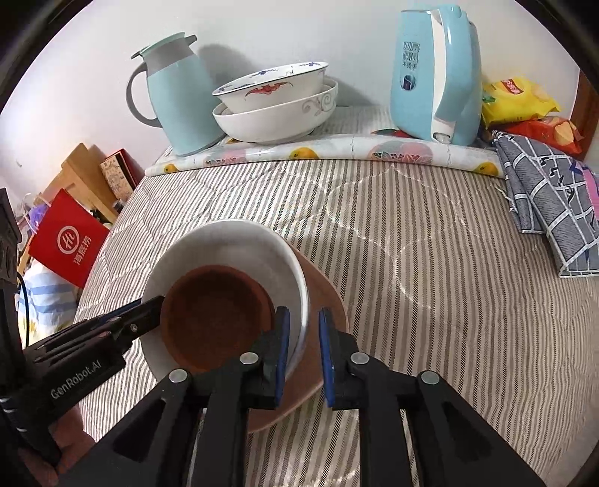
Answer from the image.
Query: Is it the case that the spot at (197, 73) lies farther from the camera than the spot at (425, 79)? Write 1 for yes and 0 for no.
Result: 1
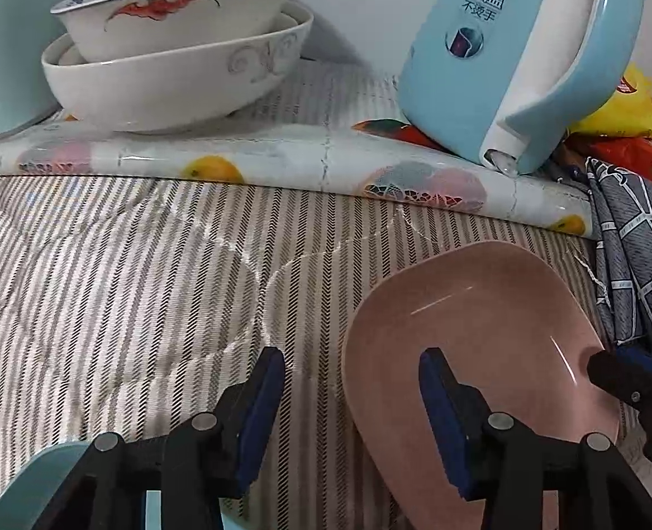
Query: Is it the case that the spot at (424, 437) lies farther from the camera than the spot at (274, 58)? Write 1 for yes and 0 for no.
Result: 0
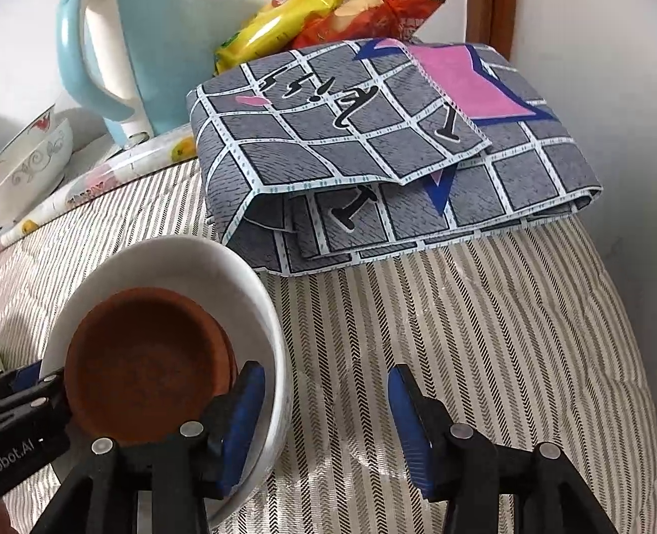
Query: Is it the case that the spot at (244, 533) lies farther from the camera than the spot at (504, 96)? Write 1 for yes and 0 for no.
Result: 0
